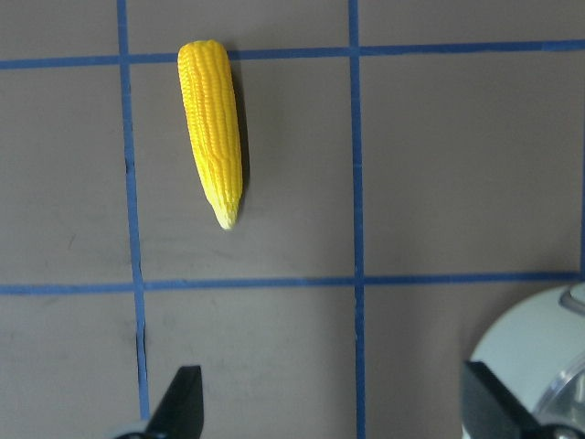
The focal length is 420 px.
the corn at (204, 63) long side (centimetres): 18.2
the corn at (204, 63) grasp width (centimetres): 4.7
